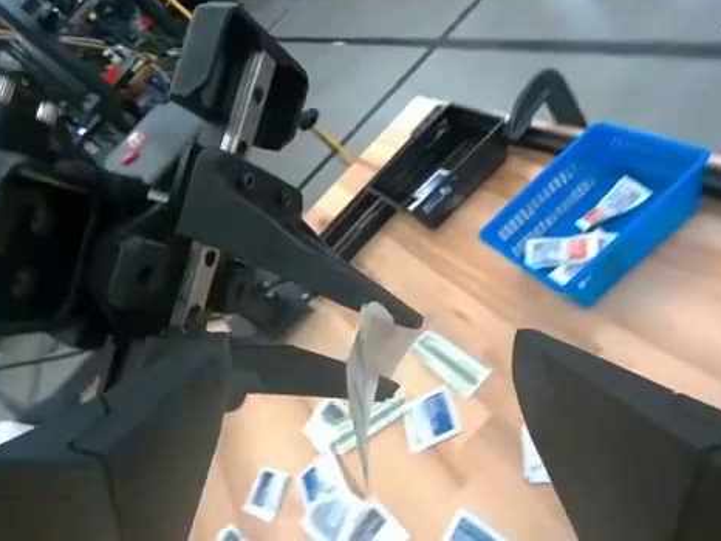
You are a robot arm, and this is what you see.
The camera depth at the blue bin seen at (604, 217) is 45 centimeters.
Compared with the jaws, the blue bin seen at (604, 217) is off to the right.
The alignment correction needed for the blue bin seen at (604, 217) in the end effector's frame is 24 centimeters right and 6 centimeters down.
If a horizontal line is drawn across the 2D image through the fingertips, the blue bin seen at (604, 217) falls above it.
